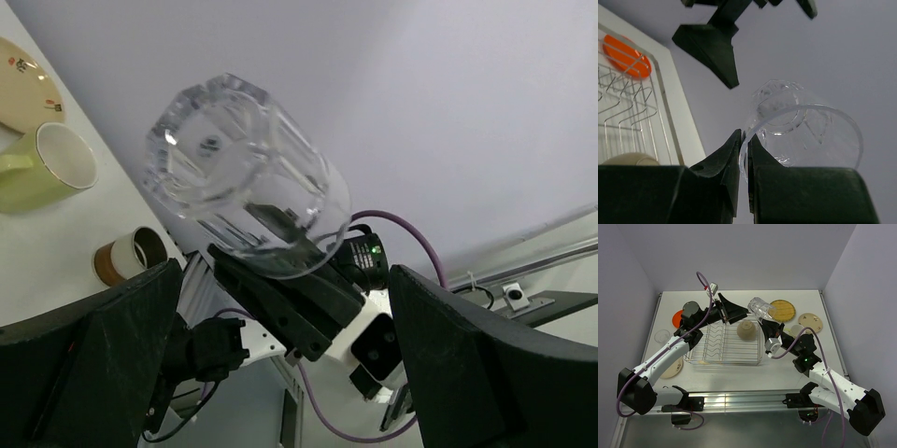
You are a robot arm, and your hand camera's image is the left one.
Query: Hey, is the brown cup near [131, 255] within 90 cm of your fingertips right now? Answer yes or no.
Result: Yes
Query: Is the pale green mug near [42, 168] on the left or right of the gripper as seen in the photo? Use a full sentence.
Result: Compared with the jaws, the pale green mug near [42, 168] is off to the left.
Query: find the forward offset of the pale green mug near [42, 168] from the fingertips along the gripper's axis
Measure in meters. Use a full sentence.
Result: Ignoring sideways offset, the pale green mug near [42, 168] is ahead of the fingertips along the gripper's axis by 0.210 m.
